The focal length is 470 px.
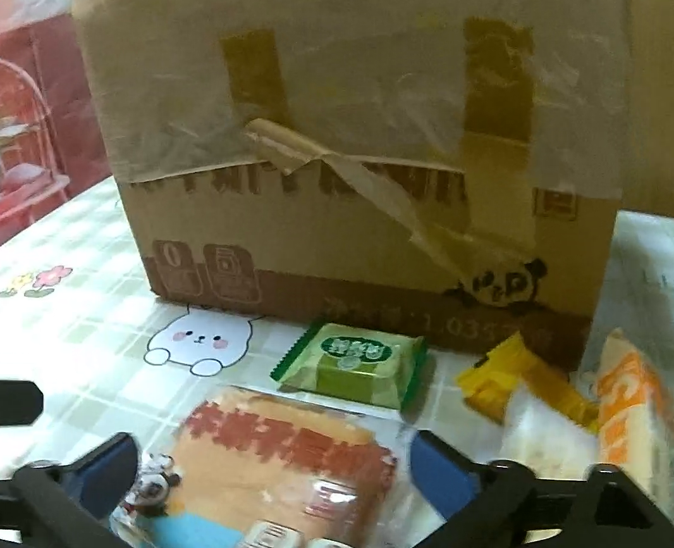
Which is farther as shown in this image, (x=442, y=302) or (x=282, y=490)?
(x=442, y=302)

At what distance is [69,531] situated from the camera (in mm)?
56

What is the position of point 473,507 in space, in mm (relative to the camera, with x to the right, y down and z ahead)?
(25, 39, 72)

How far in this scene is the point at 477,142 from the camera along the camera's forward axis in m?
0.19

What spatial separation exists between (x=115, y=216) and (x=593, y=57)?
0.49 meters

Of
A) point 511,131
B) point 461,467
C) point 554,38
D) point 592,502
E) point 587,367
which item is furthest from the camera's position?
point 587,367

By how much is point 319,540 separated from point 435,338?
6.68 inches

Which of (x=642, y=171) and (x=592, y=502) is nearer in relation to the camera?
(x=592, y=502)

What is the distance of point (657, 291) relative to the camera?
0.950 ft

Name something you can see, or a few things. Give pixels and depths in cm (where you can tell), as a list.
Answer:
- orange cake packet (290,467): 11.6 cm
- taped cardboard box (360,138): 21.0 cm
- yellow packet (513,379)
- orange-and-white packet (638,416): 14.8 cm
- worktop (69,340): 29.2 cm
- green packet (353,366): 22.9 cm

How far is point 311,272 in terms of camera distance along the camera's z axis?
0.26 metres

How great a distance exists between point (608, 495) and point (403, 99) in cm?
16.9

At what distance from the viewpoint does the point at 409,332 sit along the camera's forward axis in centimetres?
26.0

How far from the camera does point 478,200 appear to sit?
0.21 m

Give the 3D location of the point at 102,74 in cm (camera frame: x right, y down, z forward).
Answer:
(-13.3, -12.2, 23.5)

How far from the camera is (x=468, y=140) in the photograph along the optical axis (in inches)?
7.58

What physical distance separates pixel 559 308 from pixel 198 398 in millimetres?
195

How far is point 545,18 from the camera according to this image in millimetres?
153
